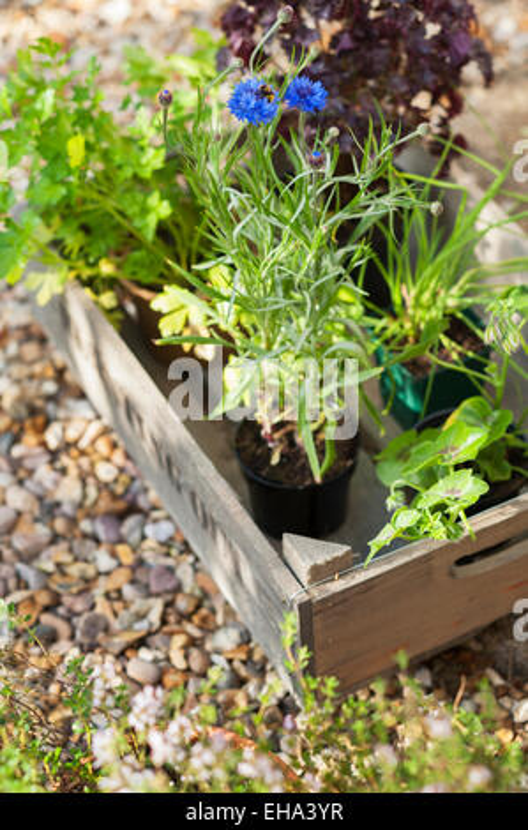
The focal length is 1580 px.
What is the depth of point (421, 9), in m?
1.406
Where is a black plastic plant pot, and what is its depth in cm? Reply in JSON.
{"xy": [299, 502], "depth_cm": 135.6}
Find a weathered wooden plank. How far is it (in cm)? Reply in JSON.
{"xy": [173, 468], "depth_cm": 140.5}
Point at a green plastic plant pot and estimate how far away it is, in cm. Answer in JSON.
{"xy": [417, 387], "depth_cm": 142.6}
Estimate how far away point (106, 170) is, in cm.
144.6
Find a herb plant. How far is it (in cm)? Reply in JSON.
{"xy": [283, 248], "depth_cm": 121.6}
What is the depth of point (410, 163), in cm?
156.2
